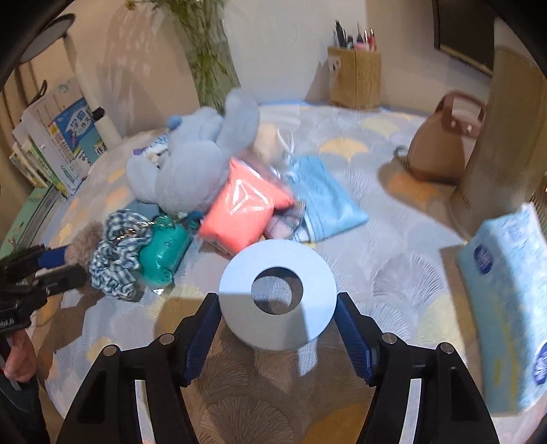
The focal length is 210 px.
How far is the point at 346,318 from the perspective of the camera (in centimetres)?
9.2

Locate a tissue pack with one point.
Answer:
[509, 301]

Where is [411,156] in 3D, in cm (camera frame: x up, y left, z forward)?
(8.5, -13.5, 16.6)

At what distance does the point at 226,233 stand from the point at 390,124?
0.934 ft

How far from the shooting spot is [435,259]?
124 millimetres

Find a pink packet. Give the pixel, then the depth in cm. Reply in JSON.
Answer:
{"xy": [244, 205], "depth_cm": 13.6}

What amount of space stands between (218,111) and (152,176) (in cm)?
23.8

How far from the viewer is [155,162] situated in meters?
0.210

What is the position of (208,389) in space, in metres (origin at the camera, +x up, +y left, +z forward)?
(-0.092, 0.042, 0.102)

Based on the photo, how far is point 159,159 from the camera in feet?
0.692

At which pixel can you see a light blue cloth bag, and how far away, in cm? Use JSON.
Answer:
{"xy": [325, 202], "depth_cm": 15.4}

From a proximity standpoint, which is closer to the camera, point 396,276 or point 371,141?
point 396,276

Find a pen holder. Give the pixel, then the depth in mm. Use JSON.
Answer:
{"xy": [356, 75], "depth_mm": 229}

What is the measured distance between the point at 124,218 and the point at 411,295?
8.39 inches

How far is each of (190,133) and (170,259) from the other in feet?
0.352

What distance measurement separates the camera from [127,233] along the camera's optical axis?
0.129 m

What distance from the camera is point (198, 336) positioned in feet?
0.259

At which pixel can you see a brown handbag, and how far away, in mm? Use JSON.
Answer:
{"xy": [441, 143], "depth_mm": 137}

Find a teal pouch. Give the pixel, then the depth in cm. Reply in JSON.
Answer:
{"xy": [164, 256], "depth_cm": 13.7}

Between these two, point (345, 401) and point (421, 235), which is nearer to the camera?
point (345, 401)

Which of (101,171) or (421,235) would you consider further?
(101,171)

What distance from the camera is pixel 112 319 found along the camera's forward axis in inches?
5.32

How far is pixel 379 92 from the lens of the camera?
0.257 m
